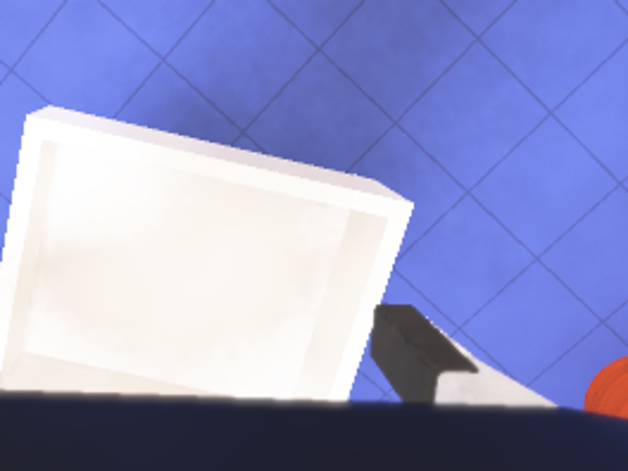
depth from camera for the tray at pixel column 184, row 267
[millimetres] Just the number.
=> 280
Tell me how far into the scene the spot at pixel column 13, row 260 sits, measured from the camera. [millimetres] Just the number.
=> 219
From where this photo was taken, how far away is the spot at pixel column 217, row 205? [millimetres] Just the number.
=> 275
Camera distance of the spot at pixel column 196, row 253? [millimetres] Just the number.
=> 279
